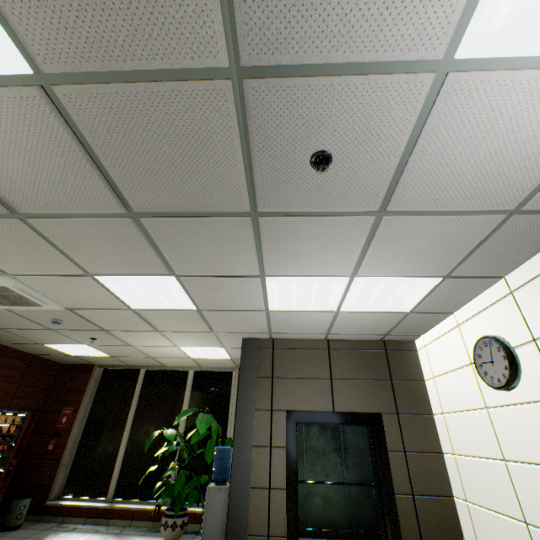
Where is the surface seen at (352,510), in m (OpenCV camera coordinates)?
(1.71, 5.02, 5.62)

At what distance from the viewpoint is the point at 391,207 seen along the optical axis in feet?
6.81

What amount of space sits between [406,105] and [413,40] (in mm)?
291

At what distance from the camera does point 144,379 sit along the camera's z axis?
748 centimetres

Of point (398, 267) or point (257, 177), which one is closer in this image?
point (257, 177)

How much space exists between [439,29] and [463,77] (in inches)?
11.0

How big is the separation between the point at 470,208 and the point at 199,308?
3294 mm

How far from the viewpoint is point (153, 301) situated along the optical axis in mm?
3734

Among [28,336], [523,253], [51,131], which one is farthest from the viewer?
[28,336]

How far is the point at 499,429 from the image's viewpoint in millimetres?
2961

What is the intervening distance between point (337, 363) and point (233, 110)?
4318 millimetres

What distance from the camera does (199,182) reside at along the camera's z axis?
6.31 ft

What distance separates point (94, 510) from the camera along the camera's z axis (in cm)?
593

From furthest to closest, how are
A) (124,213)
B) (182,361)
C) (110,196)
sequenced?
1. (182,361)
2. (124,213)
3. (110,196)

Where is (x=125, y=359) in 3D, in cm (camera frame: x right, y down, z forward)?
(-368, 226, 687)

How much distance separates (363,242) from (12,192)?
2864 millimetres

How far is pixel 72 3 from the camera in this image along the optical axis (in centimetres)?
113

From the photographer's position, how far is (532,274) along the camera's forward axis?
101 inches

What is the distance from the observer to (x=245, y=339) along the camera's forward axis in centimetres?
498

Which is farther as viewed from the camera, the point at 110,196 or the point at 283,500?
the point at 283,500

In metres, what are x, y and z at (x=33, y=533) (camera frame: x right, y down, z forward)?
(-4.54, 5.06, 5.18)

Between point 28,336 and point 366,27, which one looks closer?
point 366,27

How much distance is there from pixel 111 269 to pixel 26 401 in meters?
6.34
